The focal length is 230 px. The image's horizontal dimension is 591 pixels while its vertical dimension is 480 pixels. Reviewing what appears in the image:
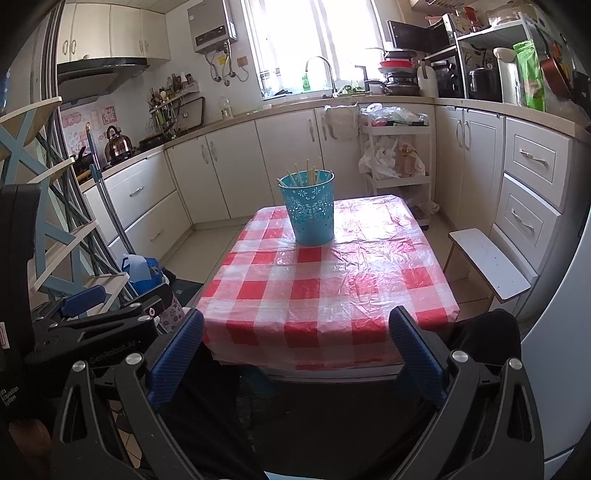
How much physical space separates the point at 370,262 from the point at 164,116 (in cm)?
214.7

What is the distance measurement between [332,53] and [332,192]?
1701 mm

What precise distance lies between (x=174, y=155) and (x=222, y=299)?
57.53 inches

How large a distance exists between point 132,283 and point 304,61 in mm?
1952

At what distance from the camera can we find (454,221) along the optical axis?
3.470 ft

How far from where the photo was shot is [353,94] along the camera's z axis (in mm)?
1118

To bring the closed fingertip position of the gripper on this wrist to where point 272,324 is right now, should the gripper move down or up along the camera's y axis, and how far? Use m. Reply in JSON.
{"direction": "down", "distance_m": 0.096}

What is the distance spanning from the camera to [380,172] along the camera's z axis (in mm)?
1062

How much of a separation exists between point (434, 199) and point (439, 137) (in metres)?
0.414

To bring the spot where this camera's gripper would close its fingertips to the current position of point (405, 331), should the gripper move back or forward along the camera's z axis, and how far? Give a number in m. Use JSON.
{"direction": "back", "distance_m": 0.033}

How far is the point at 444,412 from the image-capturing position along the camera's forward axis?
0.043 metres

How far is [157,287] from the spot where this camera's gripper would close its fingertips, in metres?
0.105

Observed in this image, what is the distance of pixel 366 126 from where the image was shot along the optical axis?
958 millimetres

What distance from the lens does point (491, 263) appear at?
0.566 m

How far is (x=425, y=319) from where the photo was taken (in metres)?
0.313

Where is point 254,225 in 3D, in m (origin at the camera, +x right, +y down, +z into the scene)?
(-0.134, -0.068, 0.701)

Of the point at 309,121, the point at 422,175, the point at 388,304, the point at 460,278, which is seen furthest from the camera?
the point at 309,121

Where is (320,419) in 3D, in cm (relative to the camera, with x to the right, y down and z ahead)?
(7.1, 52.0, 54.1)

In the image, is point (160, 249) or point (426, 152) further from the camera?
point (160, 249)

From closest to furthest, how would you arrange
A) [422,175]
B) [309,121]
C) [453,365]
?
1. [453,365]
2. [422,175]
3. [309,121]

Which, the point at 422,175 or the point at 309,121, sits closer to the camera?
the point at 422,175

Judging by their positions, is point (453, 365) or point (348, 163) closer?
point (453, 365)

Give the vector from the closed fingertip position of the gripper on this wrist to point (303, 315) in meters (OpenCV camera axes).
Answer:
(0.010, 0.082, 0.251)

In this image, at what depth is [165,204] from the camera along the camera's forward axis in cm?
143.8

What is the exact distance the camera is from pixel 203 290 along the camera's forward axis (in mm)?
1157

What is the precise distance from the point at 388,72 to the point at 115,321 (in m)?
1.768

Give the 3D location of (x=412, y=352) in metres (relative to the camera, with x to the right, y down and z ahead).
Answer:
(0.054, 0.049, 0.087)
